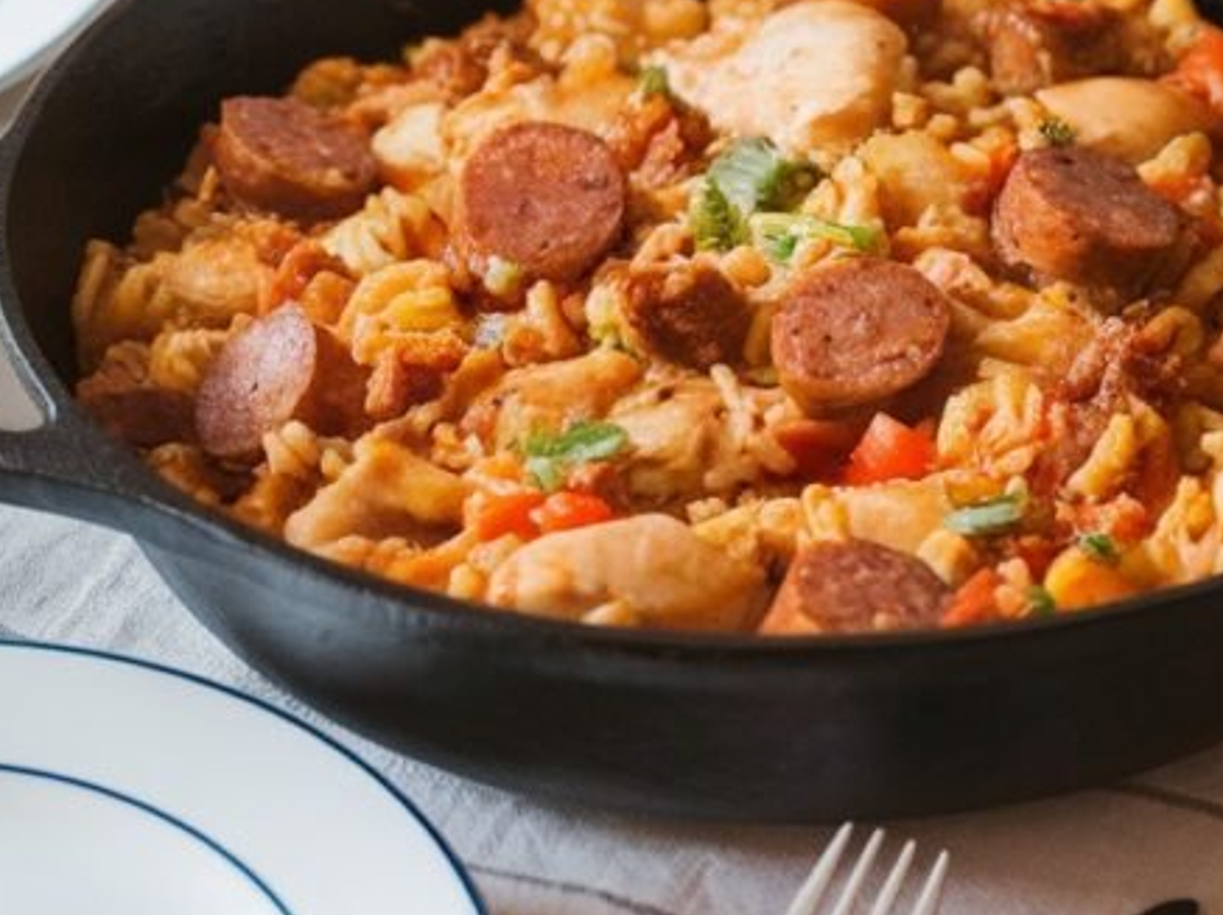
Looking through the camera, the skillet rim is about seventy-three centimetres away.
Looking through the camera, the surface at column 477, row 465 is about eighty-four centimetres away.
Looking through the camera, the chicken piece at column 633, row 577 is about seventy-eight centimetres away.
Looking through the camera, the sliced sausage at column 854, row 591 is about seventy-eight centimetres away.
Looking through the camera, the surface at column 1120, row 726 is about seventy-seven centimetres away.
